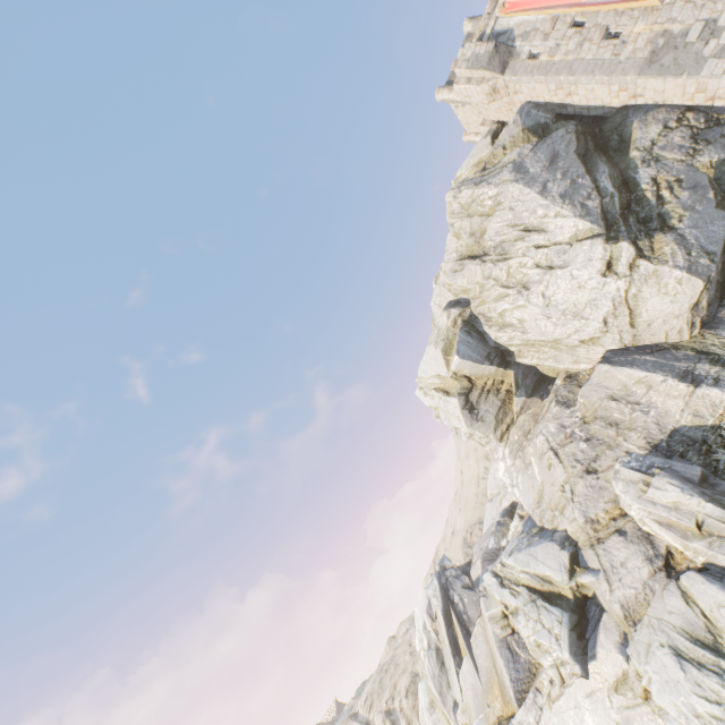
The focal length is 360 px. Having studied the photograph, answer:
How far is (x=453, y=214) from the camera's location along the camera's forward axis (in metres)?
23.4

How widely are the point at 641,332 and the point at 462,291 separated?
10.4 m

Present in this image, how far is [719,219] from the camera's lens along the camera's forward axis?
14219 millimetres

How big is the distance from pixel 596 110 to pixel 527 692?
2781 centimetres

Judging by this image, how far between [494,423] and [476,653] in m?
12.2

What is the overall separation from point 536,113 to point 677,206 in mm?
9760

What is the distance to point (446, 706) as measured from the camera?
746 inches

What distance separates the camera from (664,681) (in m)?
10.2

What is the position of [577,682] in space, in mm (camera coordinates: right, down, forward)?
(7754, 11559, 13094)

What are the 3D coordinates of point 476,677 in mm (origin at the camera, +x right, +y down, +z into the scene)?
(5535, 15339, 17625)

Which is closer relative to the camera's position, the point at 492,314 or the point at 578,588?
the point at 578,588

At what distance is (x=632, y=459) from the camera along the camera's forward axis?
13.2 meters

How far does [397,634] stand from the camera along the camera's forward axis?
183 ft

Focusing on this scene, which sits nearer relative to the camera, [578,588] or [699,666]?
[699,666]

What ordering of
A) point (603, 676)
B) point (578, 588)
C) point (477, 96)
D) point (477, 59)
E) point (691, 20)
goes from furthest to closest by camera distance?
point (477, 96) > point (477, 59) > point (691, 20) > point (578, 588) > point (603, 676)

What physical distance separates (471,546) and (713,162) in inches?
1422

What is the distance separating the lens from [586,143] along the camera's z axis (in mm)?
18812

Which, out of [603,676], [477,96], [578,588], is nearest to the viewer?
[603,676]

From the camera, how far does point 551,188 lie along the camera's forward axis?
17.8 meters

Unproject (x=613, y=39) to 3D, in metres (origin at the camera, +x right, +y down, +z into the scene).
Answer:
(12.50, -16.12, 18.06)

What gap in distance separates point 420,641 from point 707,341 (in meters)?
23.5

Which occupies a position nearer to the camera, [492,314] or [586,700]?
[586,700]

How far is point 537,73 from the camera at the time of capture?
1872 centimetres
